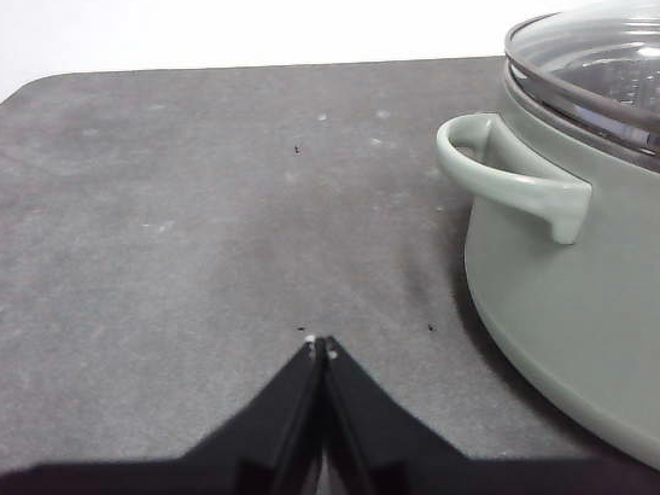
Input: Which is farther from the spot the photo was taken from, the spot at pixel column 387, row 477 or the spot at pixel column 360, row 27? Use a full sentence.
Output: For the spot at pixel column 387, row 477 versus the spot at pixel column 360, row 27, the deeper object is the spot at pixel column 360, row 27.
Input: Need depth of the spot at pixel column 381, row 97 from the camera. Use meters. Use a full sentence.
Output: The spot at pixel column 381, row 97 has a depth from the camera of 0.616 meters.
Input: Is the spot at pixel column 416, row 402 more than 0.12 meters from where the picture was taken? (yes/no)
Output: yes
Input: Could you check which is nearer to the camera, the spot at pixel column 161, row 147 or the spot at pixel column 100, row 395? Use a full sentence.
Output: Of the spot at pixel column 161, row 147 and the spot at pixel column 100, row 395, the camera is closer to the spot at pixel column 100, row 395.
Input: Tell me how far into the scene the spot at pixel column 175, row 414 sits, measured from the camera. Use meters. Use a full sentence.
Output: The camera sees the spot at pixel column 175, row 414 at a depth of 0.263 meters.
Input: Measure the straight-line distance from the spot at pixel column 100, row 395 to the spot at pixel column 387, row 477. Use meters. Use a full sentence.
Output: Taking depth into account, the spot at pixel column 100, row 395 and the spot at pixel column 387, row 477 are 0.246 meters apart.
Input: If you stretched a string from the spot at pixel column 161, row 147 straight to the spot at pixel column 416, row 402, how long would it be? Use meters. Use a full sentence.
Output: The distance from the spot at pixel column 161, row 147 to the spot at pixel column 416, row 402 is 0.365 meters.
